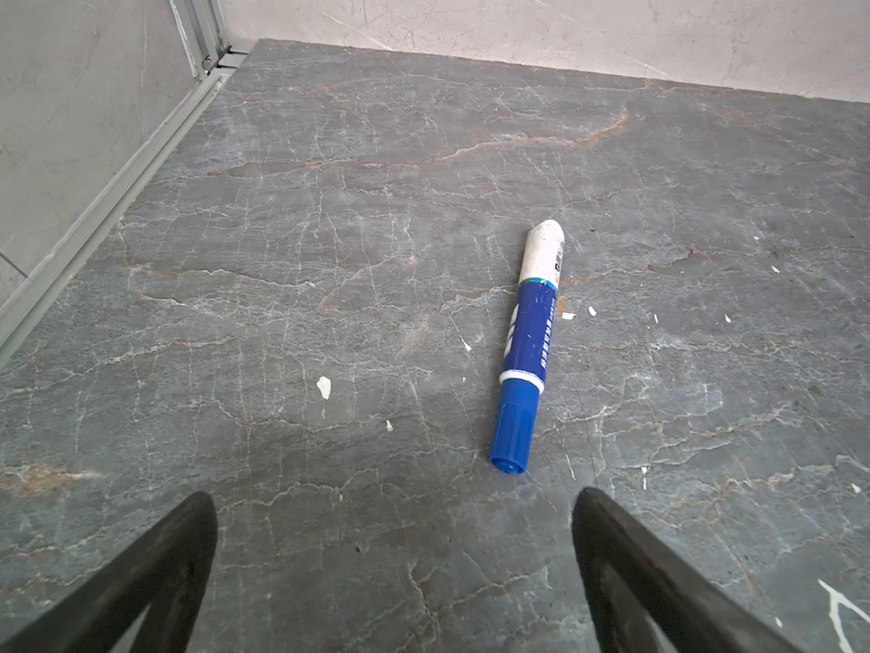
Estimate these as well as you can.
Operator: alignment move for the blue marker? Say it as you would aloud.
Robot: six centimetres right / zero centimetres up
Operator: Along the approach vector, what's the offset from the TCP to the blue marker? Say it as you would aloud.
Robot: eight centimetres
